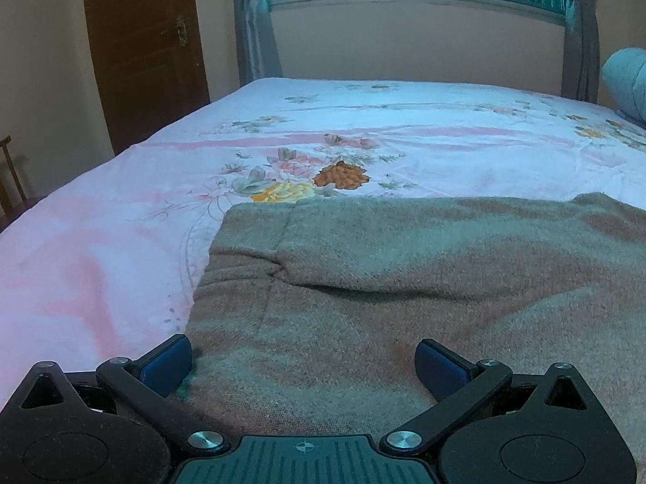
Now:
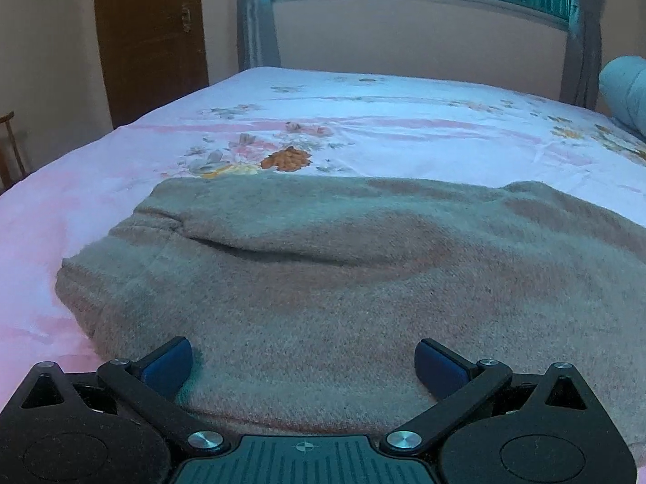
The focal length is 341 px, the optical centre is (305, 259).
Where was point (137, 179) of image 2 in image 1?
[173, 203]
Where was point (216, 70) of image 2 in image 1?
[216, 83]
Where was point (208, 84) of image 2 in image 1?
[211, 97]
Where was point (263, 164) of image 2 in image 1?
[317, 181]
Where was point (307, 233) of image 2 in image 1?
[432, 268]
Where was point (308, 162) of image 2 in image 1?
[366, 177]
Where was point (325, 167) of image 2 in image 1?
[387, 183]
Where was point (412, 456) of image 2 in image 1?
on the gripper
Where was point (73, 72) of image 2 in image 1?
[68, 92]
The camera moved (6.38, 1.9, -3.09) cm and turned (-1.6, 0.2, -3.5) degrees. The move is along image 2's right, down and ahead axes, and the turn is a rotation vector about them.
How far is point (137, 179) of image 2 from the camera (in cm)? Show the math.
Match in image 1: (173, 203)
Lens distortion: too large to triangulate
Estimated depth ≈ 35.4 cm
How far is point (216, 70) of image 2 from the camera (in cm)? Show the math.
Match in image 1: (216, 83)
Lens distortion: too large to triangulate
Estimated depth ≈ 162.6 cm
